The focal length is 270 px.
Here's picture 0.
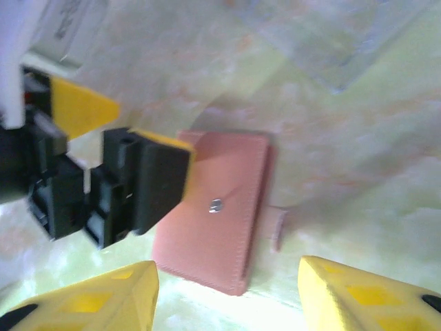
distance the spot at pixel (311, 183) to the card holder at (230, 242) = 65 millimetres.
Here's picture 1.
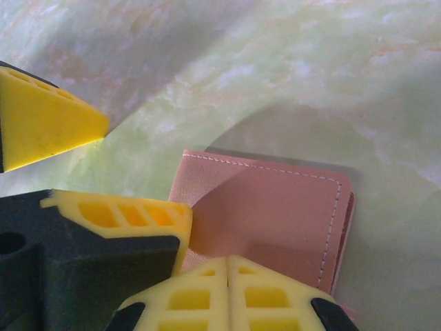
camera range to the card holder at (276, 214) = 105 millimetres.
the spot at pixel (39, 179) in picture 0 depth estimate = 136 millimetres.
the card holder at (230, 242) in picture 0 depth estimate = 180 millimetres.
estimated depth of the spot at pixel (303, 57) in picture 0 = 186 millimetres.
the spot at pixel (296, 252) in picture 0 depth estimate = 172 millimetres.
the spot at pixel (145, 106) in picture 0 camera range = 243 millimetres.
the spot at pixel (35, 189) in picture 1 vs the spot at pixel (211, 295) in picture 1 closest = The spot at pixel (211, 295) in picture 1.
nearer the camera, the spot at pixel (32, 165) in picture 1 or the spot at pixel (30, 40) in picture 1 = The spot at pixel (32, 165) in picture 1.
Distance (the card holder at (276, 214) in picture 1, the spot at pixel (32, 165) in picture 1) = 199 millimetres.
